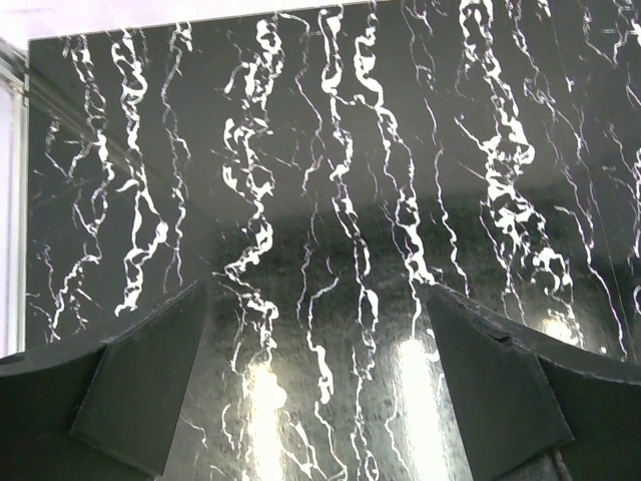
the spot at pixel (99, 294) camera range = 388 millimetres.
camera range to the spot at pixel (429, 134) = 416 millimetres.
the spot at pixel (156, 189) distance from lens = 407 millimetres.
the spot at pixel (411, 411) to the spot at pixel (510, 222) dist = 212 millimetres.
